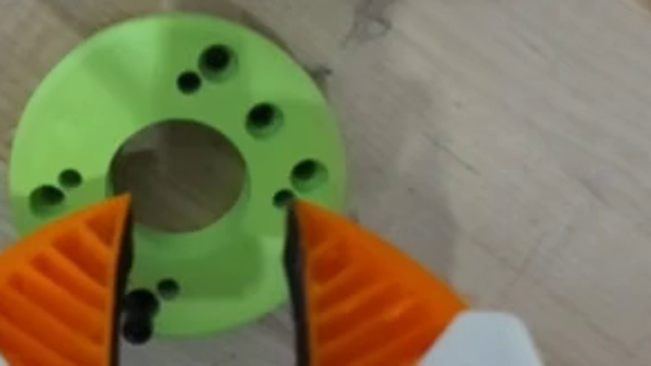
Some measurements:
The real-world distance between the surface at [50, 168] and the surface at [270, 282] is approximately 71 mm.
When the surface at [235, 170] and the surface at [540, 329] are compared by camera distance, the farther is the surface at [540, 329].
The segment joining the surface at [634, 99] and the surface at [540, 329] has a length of 79 mm.
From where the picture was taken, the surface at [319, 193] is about 234 mm away.
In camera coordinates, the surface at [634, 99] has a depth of 268 mm.
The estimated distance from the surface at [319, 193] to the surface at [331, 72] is 37 mm.
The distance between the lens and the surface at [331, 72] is 245 mm.
